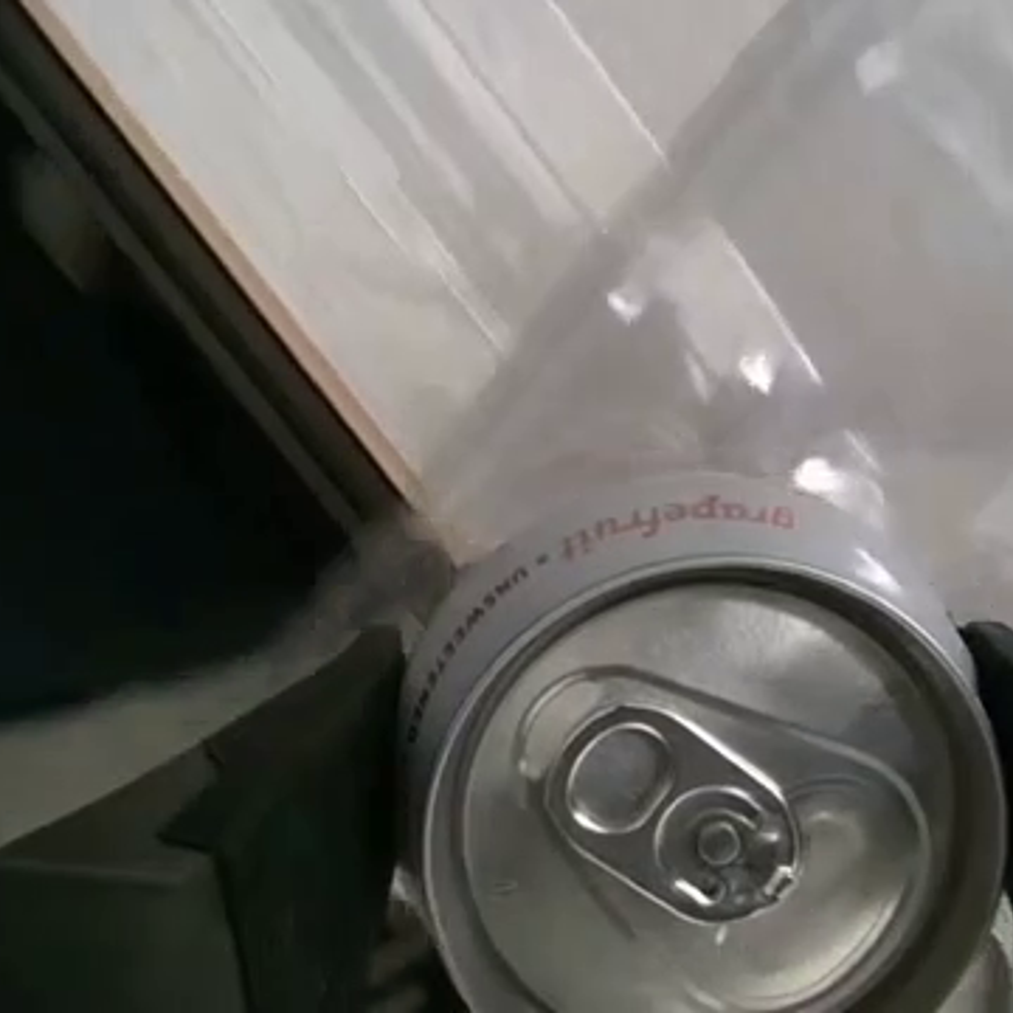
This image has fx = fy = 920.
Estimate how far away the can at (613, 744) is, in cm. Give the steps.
Real size ≈ 5.5 cm
Edge pixels: (403, 746), (989, 741)
Size in pixels = sqrt((989 - 403)^2 + (746 - 741)^2) = 586 px
Distance = focal length * real size / size in pixels = 920 * 5.5 / 586 = 8.6 cm
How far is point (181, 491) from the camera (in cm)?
32.2
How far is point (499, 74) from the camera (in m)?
0.269
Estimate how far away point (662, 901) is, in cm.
8.7
